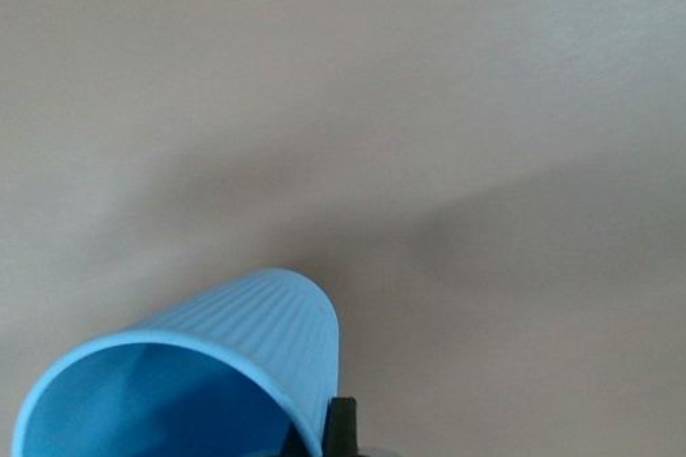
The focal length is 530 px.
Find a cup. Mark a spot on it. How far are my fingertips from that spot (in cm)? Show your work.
Where the fingertips would meet: at (326, 425), depth ~ 16.4 cm
Cup: at (199, 388), depth ~ 20.5 cm
Ahead = object depth - fingertip depth = 20.5 - 16.4 = 4.1 cm
Right of the fingertips ~ -5.2 cm
Down from the fingertips ~ 0.1 cm
Total distance = sqrt(ahead**2 + right**2 + down**2) = sqrt(4.1**2 + (-5.2)**2 + 0.1**2) = 6.6 cm
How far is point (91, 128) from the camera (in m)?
0.366
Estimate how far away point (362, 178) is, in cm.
34.4
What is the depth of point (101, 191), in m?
0.375
